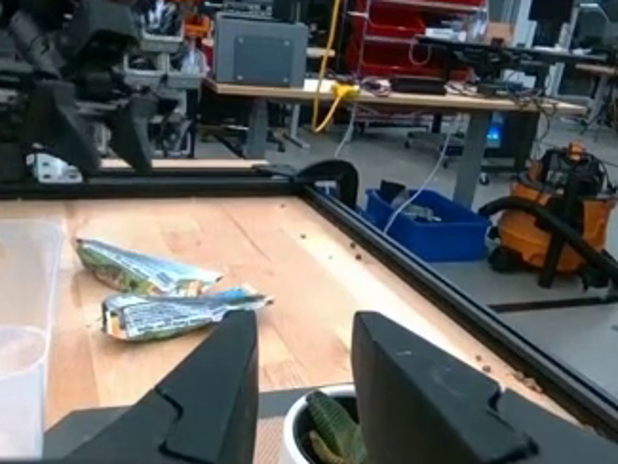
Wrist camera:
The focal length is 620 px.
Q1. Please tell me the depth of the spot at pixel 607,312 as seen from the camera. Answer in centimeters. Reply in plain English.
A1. Seen from the camera, the spot at pixel 607,312 lies at a depth of 268.3 cm.

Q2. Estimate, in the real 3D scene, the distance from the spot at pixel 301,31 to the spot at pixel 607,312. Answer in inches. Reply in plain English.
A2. The segment joining the spot at pixel 301,31 and the spot at pixel 607,312 has a length of 67.2 in.

